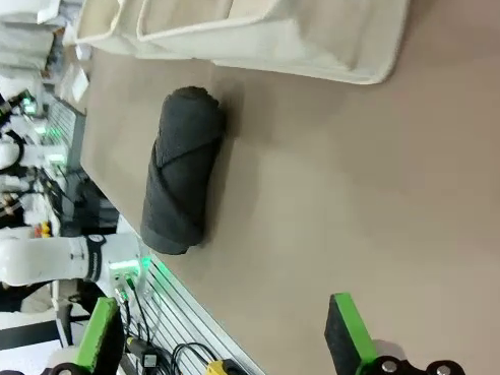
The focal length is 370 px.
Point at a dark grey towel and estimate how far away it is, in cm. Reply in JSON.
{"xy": [192, 119], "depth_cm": 41.2}
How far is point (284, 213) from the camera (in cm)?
37.3
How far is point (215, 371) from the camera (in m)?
0.628
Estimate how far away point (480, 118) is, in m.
0.216
